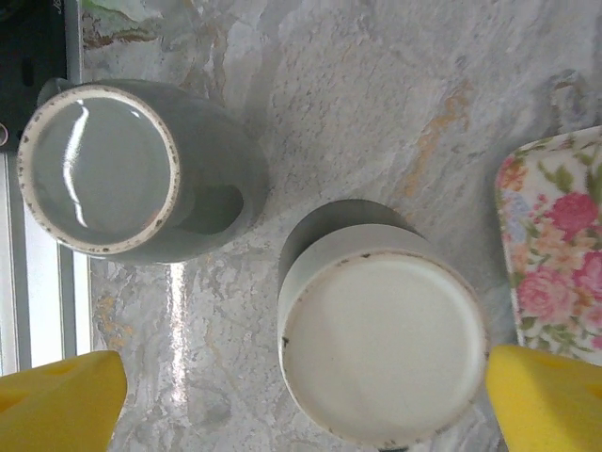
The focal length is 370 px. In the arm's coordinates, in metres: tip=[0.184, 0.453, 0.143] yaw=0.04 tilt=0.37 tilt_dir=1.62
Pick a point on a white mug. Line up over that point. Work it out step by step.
White mug: pixel (382, 344)
Going straight down, the gripper lands at: (306, 333)
Gap right in the picture ≈ 0.024 m
Gap up in the picture ≈ -0.004 m
Picture right, in the arm's axes = (cos(yaw), sin(yaw)) = (cos(0.04), sin(0.04)) = (0.999, 0.040)
Picture up, in the arm's axes = (-sin(yaw), cos(yaw)) = (-0.040, 0.999)
Move = gap right * picture right + gap up * picture up = 0.024 * (0.999, 0.040) + (-0.004) * (-0.040, 0.999) = (0.024, -0.003) m
Goal = tip + move = (0.184, 0.453) + (0.024, -0.003) = (0.208, 0.450) m
Length of the move = sqrt(0.024^2 + (-0.003)^2) = 0.024 m
Lined up to begin with (within 0.02 m)? 0.024 >= 0.02, so no
